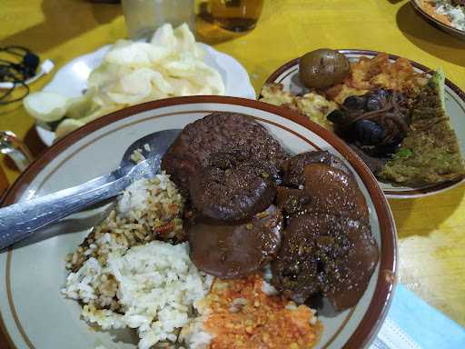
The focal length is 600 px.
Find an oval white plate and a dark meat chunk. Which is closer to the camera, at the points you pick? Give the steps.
Oval white plate: at (93, 59), depth ≈ 56.7 cm
Dark meat chunk: at (220, 142), depth ≈ 41.3 cm
Compare the depths: 41.3 < 56.7
Answer: dark meat chunk
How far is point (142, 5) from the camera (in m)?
0.597
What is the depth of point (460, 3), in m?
0.648
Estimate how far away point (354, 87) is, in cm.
55.7
